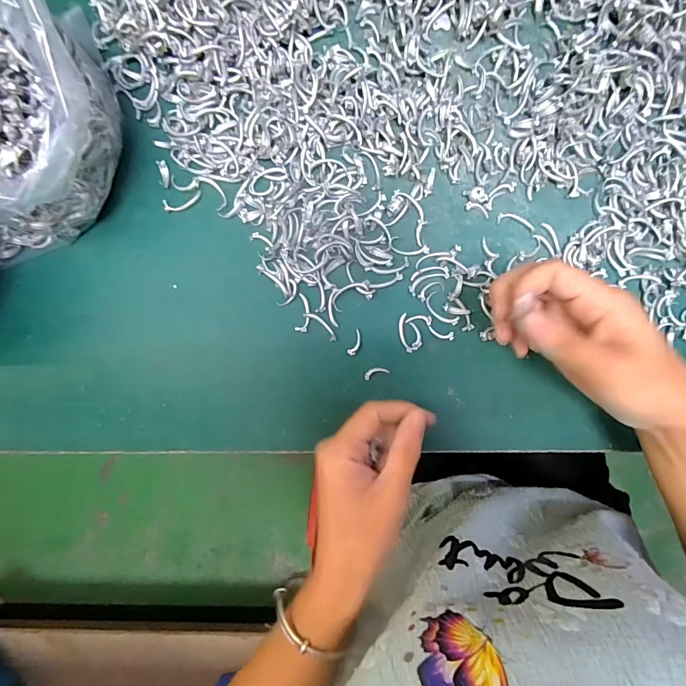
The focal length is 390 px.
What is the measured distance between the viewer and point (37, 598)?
1059 mm

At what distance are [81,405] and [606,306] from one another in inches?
14.46

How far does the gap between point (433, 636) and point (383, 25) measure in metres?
0.399

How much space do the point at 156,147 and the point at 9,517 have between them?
1176 mm

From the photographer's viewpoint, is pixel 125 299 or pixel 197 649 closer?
pixel 125 299

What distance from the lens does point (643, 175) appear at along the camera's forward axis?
0.293 metres

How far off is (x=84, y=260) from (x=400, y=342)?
0.249 m

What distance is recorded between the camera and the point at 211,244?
1.009ft

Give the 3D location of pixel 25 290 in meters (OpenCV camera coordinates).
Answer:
(-0.241, -0.039, 0.308)

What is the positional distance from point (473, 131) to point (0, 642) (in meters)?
1.236

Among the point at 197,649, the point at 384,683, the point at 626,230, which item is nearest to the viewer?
the point at 384,683

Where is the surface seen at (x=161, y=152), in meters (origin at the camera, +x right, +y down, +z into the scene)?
(-0.136, -0.143, 0.305)

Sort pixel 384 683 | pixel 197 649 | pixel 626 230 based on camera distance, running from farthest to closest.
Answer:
pixel 197 649, pixel 626 230, pixel 384 683

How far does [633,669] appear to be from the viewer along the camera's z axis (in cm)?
14.9

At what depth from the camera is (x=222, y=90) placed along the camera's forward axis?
0.973 feet

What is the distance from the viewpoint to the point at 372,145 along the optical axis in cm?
30.2

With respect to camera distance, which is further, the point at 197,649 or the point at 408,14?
the point at 197,649

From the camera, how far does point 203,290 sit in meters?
0.308

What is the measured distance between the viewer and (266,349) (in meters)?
0.307

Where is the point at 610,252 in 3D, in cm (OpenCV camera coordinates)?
(20.6, -6.9, 29.6)

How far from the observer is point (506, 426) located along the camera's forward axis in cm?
30.0

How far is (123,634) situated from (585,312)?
1.109 metres

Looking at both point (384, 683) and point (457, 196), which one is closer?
point (384, 683)
